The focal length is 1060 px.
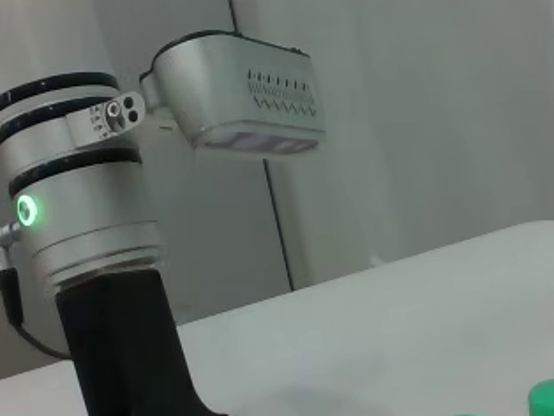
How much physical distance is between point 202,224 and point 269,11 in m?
0.359

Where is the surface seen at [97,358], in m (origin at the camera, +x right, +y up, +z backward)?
(-0.069, -0.058, -0.417)

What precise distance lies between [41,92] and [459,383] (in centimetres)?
33.3

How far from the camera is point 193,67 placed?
1.329ft

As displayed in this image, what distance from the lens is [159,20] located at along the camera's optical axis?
157.1cm

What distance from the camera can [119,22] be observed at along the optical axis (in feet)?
5.116

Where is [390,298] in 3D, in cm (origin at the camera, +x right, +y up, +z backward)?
(8.4, -6.7, -78.5)

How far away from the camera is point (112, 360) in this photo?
0.415 metres

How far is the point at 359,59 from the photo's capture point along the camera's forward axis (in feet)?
4.377

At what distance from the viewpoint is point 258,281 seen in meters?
1.741

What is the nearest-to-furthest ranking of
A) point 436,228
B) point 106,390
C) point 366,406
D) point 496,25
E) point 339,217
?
point 106,390, point 366,406, point 496,25, point 436,228, point 339,217

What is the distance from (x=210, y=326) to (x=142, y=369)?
381 millimetres

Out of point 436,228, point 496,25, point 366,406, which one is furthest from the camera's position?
point 436,228

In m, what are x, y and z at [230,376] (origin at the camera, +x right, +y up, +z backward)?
(-0.031, -0.112, -0.708)

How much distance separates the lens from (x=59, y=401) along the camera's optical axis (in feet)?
2.380

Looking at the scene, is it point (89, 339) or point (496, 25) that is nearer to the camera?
point (89, 339)

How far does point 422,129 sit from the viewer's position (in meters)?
1.246

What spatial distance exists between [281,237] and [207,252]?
0.404ft

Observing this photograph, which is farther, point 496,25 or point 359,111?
point 359,111

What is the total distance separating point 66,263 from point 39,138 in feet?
0.164

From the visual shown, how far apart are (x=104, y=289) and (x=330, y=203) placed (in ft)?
3.765

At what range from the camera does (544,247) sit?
823 millimetres
